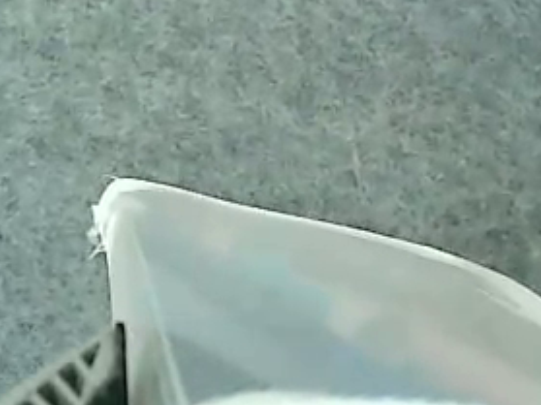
So how far away from us is the spot at (x=382, y=194) in this picture, in inches? Digits only.
11.3
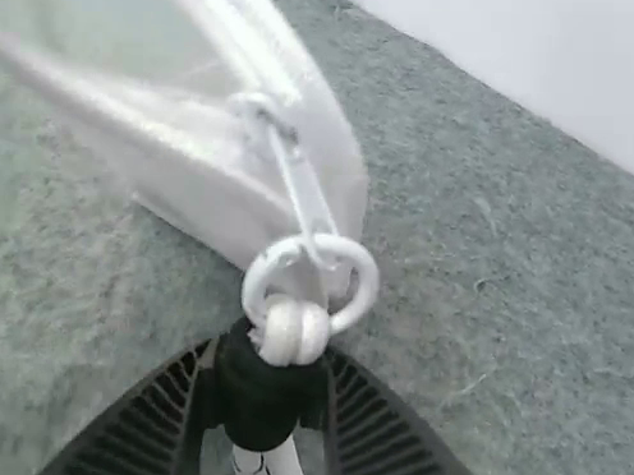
So how far away from us is the spot at (x=350, y=17) in this picture, in inches? Digits only.
17.5
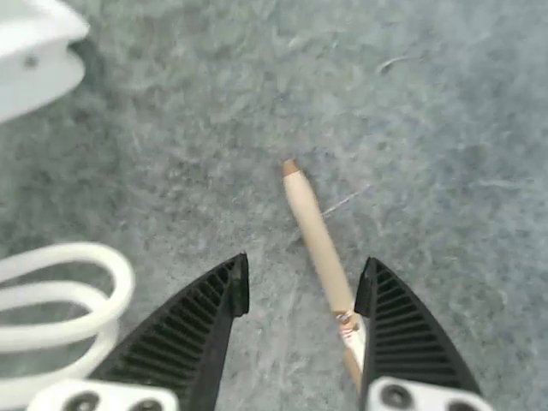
So how far away from us is the spot at (x=148, y=307) in this picture, in inches? Digits only.
6.6
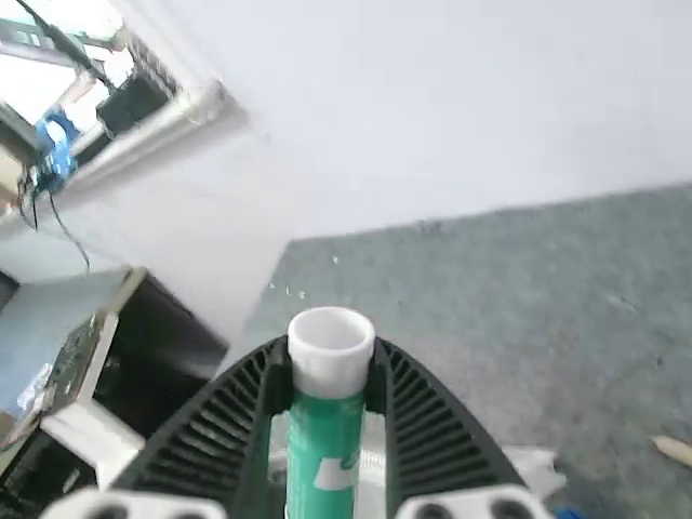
So how far away from us is the spot at (x=417, y=284) in this picture, in inches? Digits only.
22.0
